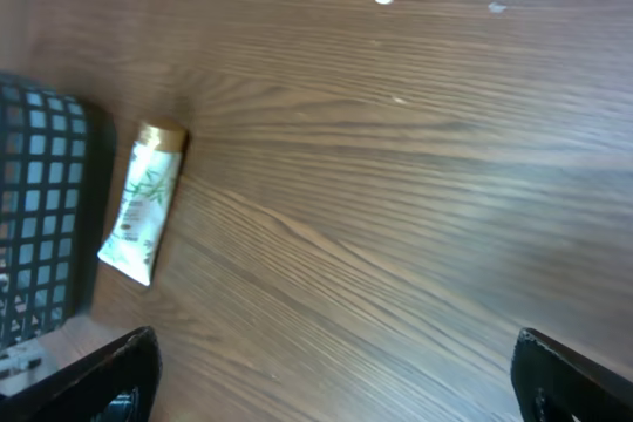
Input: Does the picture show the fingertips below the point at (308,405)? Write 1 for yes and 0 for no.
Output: 0.
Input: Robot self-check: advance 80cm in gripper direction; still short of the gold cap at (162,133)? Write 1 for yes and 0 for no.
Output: 0
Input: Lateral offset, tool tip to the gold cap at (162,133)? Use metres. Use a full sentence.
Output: The lateral move that lines the hand up with the gold cap at (162,133) is 0.190m to the left.
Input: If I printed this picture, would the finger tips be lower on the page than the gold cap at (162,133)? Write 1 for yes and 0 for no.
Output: 1.
